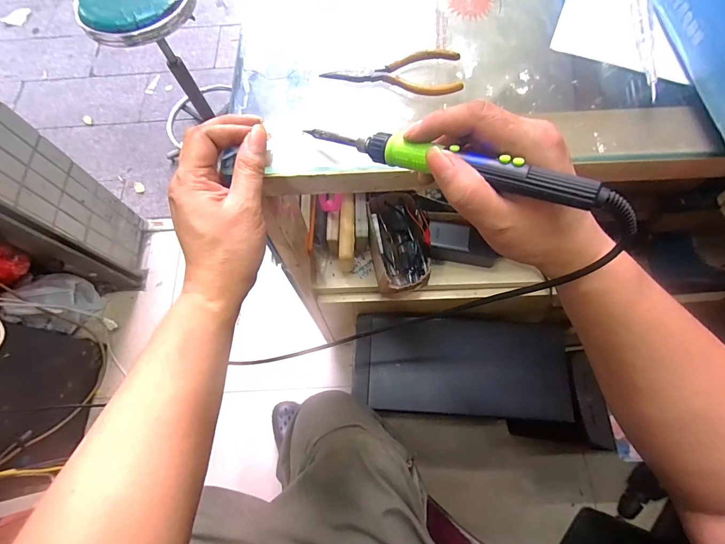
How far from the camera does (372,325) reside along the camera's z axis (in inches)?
28.18

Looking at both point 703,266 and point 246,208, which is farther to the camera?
point 703,266

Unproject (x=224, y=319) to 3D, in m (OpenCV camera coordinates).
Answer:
(-0.105, 0.036, 0.271)

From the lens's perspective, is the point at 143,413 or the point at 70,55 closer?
the point at 143,413

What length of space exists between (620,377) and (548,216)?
0.15 metres

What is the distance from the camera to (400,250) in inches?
23.99

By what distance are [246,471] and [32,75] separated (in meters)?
2.38

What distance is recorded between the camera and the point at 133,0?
3.237 ft

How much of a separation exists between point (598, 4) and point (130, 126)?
6.351 ft

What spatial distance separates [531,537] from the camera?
0.95m

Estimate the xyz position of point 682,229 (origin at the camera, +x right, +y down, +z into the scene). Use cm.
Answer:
(51.7, -6.8, 57.5)

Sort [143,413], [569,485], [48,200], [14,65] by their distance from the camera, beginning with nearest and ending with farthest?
[143,413], [48,200], [569,485], [14,65]

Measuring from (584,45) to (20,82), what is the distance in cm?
270.7

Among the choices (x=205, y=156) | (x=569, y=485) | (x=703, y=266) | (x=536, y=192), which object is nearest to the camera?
(x=536, y=192)

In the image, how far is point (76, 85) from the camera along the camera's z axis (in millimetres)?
1887

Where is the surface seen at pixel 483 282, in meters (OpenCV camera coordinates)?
(0.214, 0.020, 0.631)

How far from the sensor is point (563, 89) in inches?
19.02

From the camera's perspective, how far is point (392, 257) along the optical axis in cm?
60.3

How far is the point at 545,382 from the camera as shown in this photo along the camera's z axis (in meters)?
0.69

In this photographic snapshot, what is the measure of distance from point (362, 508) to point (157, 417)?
30.4cm

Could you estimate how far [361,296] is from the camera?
65.3 cm

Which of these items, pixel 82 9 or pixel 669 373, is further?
pixel 82 9

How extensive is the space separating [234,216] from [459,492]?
111.4 centimetres
